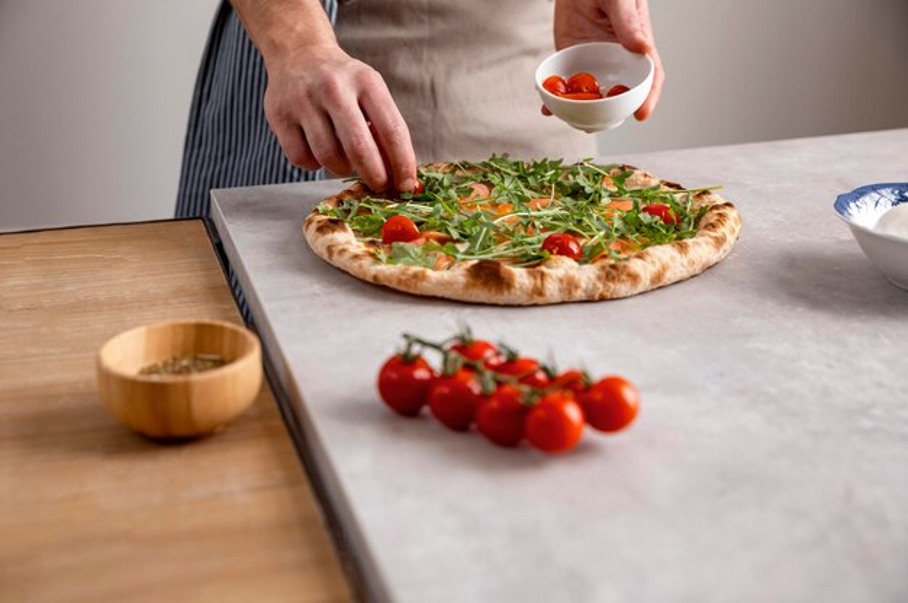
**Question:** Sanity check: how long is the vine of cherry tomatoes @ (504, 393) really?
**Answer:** 5.4 inches.

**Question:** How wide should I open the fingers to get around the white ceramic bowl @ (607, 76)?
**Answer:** 3.6 inches.

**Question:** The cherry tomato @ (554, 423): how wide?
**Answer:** 1.1 inches.

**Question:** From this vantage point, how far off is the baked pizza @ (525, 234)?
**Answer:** 49.9 inches.

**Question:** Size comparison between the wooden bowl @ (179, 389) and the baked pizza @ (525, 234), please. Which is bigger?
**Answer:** The baked pizza.

